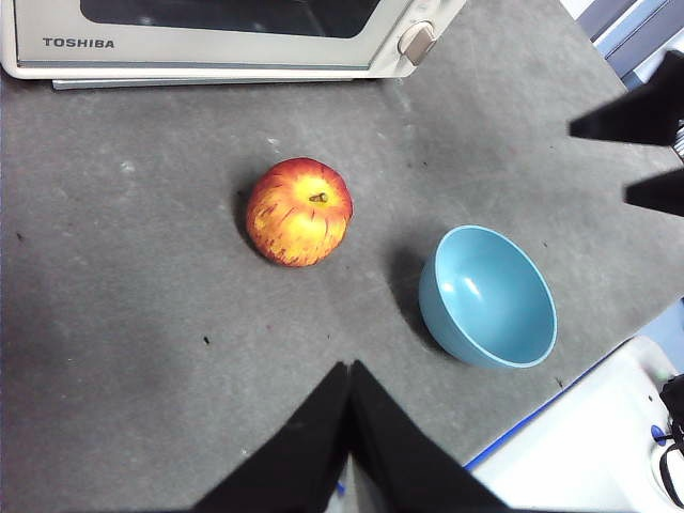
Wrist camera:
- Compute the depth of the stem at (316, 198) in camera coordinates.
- 33.6 centimetres
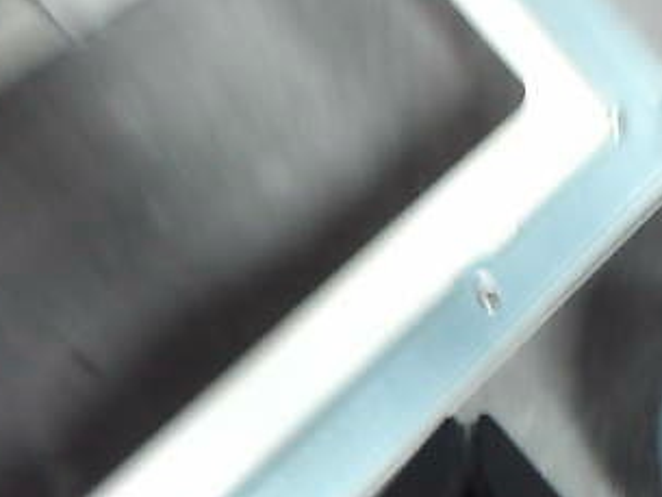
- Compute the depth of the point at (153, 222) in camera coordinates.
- 28.0 centimetres
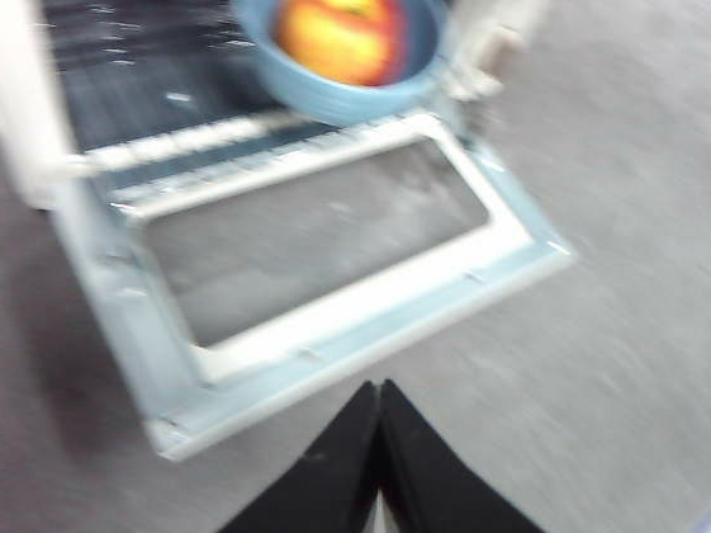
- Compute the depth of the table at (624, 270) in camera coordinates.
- 46.3 centimetres
